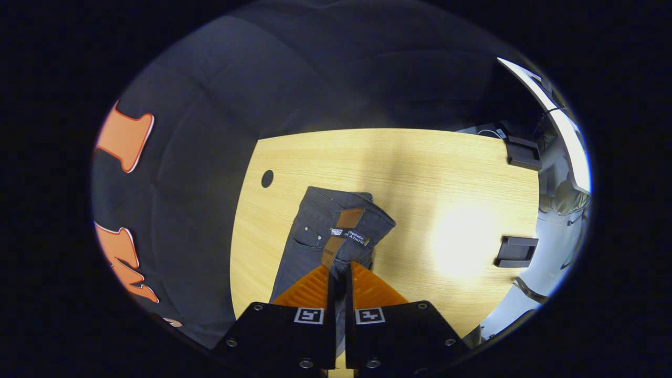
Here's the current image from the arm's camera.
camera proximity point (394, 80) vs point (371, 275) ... point (371, 275)
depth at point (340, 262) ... 4.9 in
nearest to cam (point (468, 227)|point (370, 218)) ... point (370, 218)
